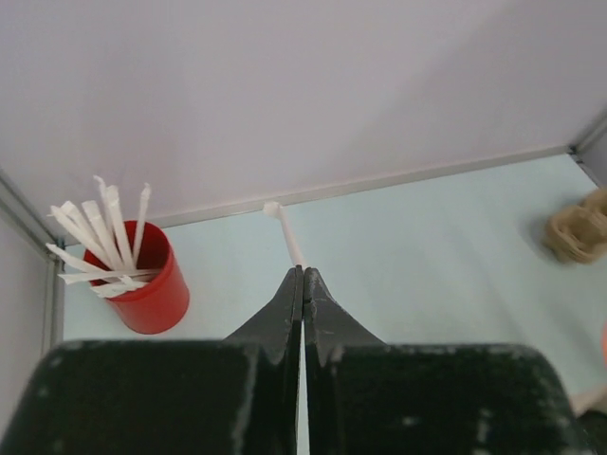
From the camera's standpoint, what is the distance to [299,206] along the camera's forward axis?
0.712 m

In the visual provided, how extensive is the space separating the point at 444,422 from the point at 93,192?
652 millimetres

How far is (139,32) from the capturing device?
16.08 inches

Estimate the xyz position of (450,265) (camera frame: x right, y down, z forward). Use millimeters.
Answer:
(264, 65, 678)

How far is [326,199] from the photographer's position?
0.728 metres

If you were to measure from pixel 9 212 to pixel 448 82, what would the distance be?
0.709m

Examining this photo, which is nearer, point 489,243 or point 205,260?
point 205,260

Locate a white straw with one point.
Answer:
(287, 238)

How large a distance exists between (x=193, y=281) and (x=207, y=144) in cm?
22.1

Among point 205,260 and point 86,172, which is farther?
point 205,260

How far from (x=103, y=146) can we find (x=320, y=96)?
319mm

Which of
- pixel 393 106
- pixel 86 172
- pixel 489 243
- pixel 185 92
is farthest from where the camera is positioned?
pixel 489 243

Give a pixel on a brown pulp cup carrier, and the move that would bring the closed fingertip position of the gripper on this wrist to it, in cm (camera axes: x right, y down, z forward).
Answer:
(577, 227), offset (52.9, -2.3, 56.6)

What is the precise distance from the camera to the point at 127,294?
0.439 meters

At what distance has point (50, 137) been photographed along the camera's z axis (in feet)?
1.570

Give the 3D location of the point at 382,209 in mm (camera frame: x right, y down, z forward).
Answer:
(149, -40, 730)

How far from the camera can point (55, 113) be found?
1.487 ft

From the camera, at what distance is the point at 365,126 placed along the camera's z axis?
64.2cm

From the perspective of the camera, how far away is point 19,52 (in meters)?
0.389
